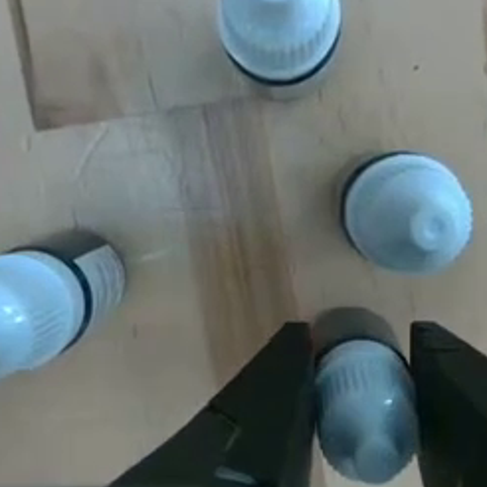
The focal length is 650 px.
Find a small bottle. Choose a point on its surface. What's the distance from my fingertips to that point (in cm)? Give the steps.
Where the fingertips would meet: pixel (372, 359), depth: about 10.9 cm
Small bottle: pixel (40, 292), depth: about 9.2 cm
Ahead = object depth - fingertip depth = 9.2 - 10.9 = -1.7 cm
Right of the fingertips: about -4.9 cm
Down from the fingertips: about -1.2 cm
Straight-line distance = sqrt(ahead^2 + right^2 + down^2) = sqrt((-1.7)^2 + (-4.9)^2 + (-1.2)^2) = 5.3 cm
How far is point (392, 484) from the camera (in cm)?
13.4
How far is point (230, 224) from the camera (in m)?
0.126
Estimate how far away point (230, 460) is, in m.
0.062
